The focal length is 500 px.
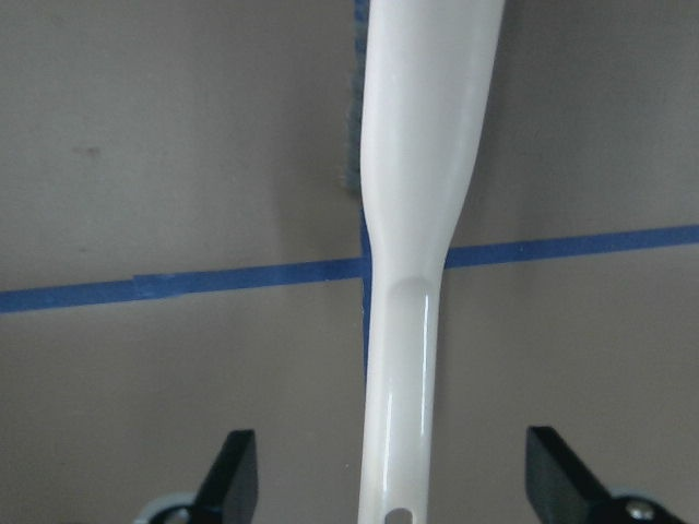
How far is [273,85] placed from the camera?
0.19 metres

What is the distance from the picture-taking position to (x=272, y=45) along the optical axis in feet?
0.62

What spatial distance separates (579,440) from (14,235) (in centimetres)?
29.9

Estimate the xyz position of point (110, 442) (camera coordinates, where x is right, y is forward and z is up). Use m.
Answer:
(-0.117, 0.241, -0.088)

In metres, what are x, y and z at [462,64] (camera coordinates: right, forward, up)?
(0.031, 0.146, 0.056)

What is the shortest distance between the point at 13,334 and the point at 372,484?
0.16 m

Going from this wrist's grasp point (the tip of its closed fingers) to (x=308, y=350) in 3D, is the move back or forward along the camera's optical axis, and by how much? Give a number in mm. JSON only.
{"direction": "forward", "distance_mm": 79}

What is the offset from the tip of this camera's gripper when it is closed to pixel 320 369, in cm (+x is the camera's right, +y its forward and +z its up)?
(-2.8, 8.4, 0.6)

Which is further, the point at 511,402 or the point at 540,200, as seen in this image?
the point at 511,402

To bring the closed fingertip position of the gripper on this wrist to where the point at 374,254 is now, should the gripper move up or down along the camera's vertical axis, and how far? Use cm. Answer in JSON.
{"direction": "up", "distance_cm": 6.1}

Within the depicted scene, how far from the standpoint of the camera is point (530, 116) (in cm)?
21.4

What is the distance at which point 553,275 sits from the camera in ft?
0.80

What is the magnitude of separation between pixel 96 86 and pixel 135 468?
0.18 metres

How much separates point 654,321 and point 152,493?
275 mm

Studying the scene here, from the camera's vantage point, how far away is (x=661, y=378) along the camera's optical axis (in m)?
0.28

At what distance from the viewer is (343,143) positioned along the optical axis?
20.6cm

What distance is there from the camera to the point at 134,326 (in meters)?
0.22

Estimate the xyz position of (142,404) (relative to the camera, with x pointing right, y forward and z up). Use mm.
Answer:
(-100, 236, -68)

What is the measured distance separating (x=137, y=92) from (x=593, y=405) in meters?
0.27

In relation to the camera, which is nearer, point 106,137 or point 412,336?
point 412,336

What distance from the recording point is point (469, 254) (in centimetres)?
23.4

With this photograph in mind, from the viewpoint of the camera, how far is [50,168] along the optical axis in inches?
7.58

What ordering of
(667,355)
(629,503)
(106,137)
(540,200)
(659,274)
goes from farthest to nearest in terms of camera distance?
(667,355) > (659,274) > (540,200) > (106,137) > (629,503)

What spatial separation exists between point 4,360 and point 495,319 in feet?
0.73

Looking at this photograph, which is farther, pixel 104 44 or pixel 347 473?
pixel 347 473

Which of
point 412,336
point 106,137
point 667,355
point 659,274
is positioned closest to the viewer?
point 412,336

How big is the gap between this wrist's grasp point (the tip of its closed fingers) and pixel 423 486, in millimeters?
27
